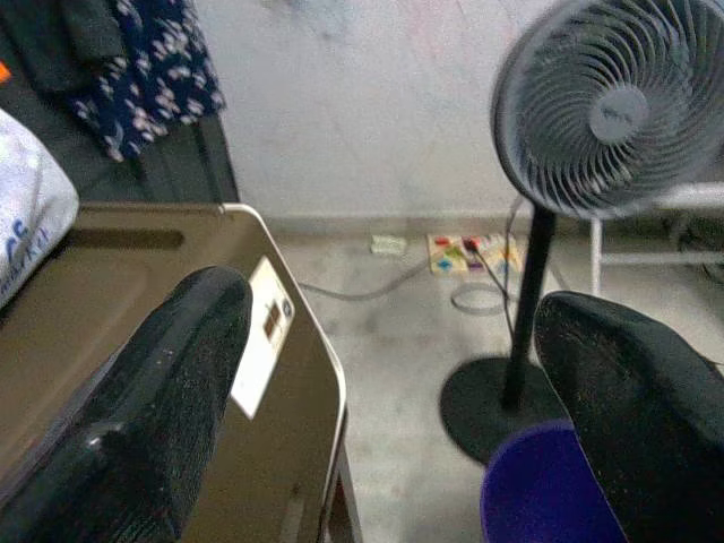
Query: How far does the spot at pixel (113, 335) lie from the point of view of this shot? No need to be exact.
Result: The depth is 24 cm.
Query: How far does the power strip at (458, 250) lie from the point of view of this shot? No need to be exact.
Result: The depth is 146 cm.
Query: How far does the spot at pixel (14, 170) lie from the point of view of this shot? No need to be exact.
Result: The depth is 27 cm.
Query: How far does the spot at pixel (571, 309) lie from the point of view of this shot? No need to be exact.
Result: The depth is 9 cm.
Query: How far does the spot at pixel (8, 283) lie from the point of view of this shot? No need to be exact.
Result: The depth is 26 cm.
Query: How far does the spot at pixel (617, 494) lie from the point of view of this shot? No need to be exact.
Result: The depth is 7 cm.
